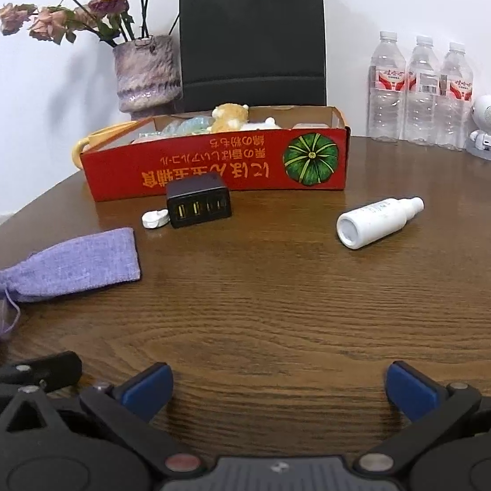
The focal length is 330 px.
Verify: width of the small white bottle at pixel [363, 225] > 0.054 metres?
A. Yes
B. No
Answer: B
Camera distance of the small white bottle at pixel [363, 225]?
A. 0.236 metres
B. 0.423 metres
Answer: A
What's the distance from my viewpoint to the red cardboard box?
A. 0.328 metres
B. 0.199 metres
Answer: A
Camera-to-purple cloth pouch range?
A. 0.120 metres
B. 0.062 metres
C. 0.453 metres
D. 0.233 metres
Answer: D
